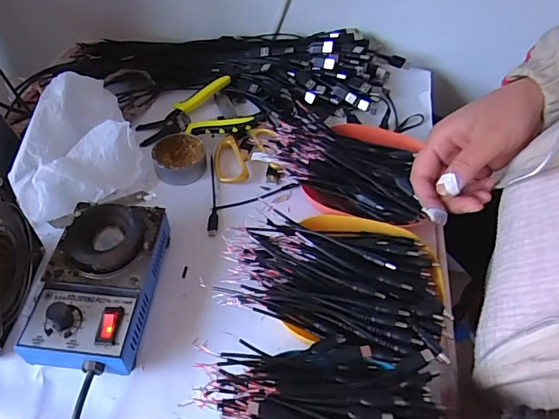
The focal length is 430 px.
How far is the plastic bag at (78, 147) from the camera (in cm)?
49.9
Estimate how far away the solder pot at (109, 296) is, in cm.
39.8
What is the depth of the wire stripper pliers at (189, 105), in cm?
58.1
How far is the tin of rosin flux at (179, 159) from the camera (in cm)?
52.9
